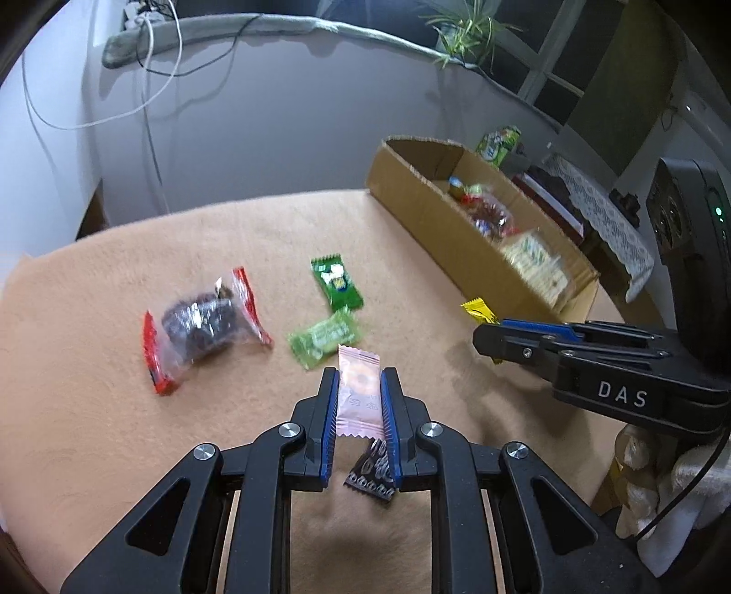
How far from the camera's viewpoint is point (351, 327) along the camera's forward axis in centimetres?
19.0

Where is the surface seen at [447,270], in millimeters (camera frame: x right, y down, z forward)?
(79, -30, 249)

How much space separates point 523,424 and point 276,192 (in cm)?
72.5

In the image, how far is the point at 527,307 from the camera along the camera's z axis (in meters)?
0.19

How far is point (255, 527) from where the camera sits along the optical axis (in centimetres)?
4.2

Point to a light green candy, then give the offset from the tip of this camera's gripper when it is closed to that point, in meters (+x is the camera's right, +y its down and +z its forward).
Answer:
(327, 336), offset (-0.021, -0.014, 0.049)

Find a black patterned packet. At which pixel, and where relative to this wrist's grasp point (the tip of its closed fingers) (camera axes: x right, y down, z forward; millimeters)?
(372, 469), offset (7, 56, 4)

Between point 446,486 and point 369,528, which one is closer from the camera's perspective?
point 446,486

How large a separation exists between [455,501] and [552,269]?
291 millimetres

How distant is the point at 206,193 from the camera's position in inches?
22.87

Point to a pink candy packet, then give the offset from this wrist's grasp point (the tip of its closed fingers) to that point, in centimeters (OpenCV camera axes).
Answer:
(360,396), offset (0.0, 0.4, -1.9)

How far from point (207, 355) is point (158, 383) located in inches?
1.45

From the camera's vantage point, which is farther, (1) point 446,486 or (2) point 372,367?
(2) point 372,367

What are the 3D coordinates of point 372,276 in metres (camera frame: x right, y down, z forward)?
(0.009, -0.021, 0.226)

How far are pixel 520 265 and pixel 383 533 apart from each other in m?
0.23

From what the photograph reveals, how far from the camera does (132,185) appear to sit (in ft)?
1.46

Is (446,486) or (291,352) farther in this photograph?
(291,352)

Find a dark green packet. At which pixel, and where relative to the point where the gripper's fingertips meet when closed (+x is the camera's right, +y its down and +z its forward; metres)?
(336, 281), offset (-0.017, -0.050, 0.074)

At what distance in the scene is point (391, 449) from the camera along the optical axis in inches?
2.98

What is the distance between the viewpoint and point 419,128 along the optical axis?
26.63 inches

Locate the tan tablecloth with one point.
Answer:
(82, 411)

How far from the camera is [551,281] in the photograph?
240 millimetres
